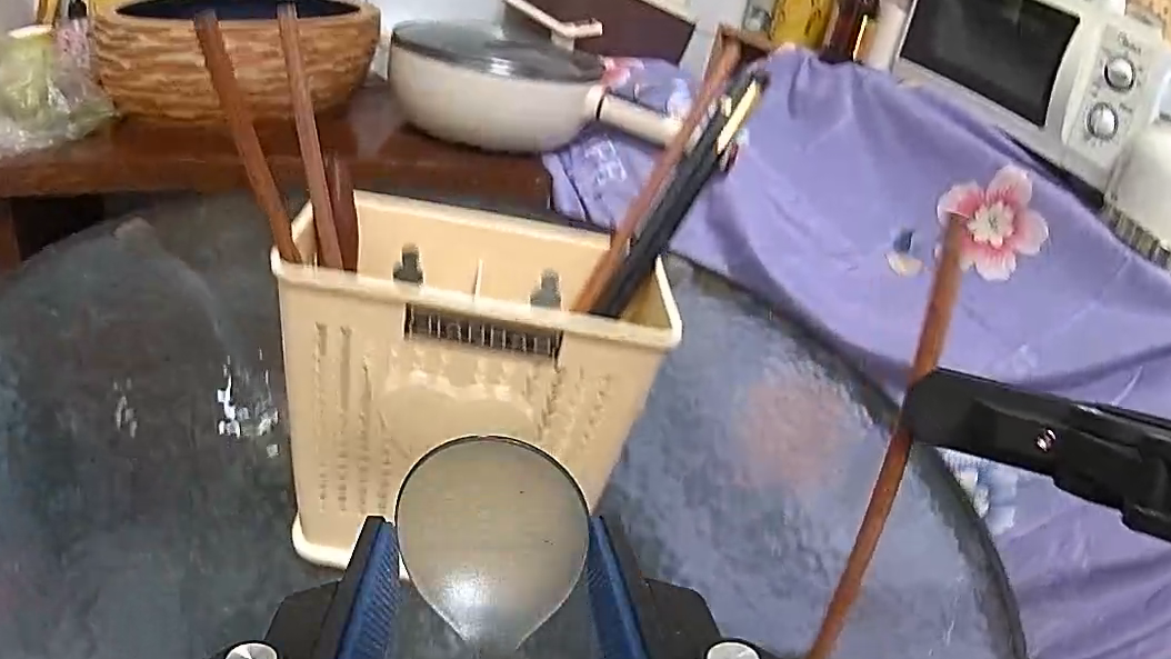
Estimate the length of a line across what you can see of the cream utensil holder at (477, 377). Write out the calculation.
True span ≈ 13.9 cm
Opposite edges: (285, 383), (668, 354)
Span in pixels = √((668 - 285)² + (383 - 354)²) = 384 px
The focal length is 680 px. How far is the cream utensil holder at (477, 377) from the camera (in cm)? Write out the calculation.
Distance = focal length × true span / span in pixels = 680 × 13.9 / 384 = 24.6 cm
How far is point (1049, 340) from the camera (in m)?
0.577
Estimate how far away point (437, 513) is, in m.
0.136
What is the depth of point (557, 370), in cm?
23.4
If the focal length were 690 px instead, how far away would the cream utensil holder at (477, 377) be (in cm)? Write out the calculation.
Distance = focal length × true span / span in pixels = 690 × 13.9 / 384 = 25.0 cm
